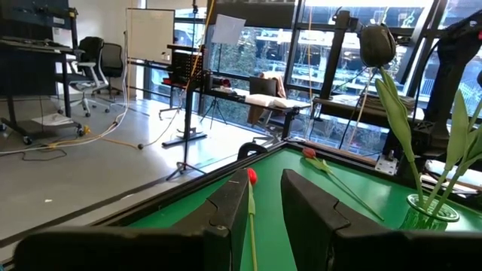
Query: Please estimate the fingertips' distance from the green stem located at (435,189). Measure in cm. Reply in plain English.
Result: Right now, the green stem located at (435,189) is 28.1 cm from the gripper tips.
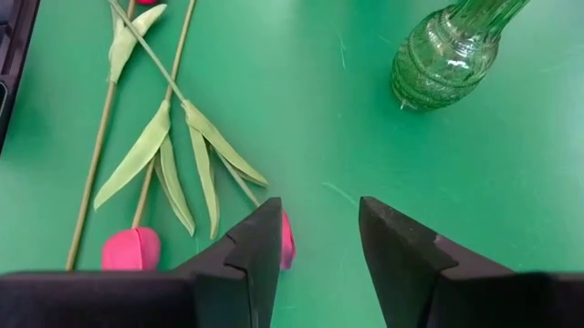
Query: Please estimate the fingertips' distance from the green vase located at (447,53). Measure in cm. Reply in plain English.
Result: Right now, the green vase located at (447,53) is 19.2 cm from the gripper tips.
